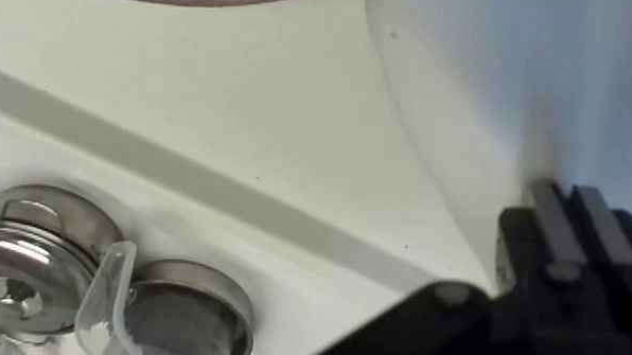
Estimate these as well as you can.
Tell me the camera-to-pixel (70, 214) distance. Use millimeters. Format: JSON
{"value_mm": 489}
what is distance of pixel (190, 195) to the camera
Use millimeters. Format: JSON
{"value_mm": 463}
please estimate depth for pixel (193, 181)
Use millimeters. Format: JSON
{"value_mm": 465}
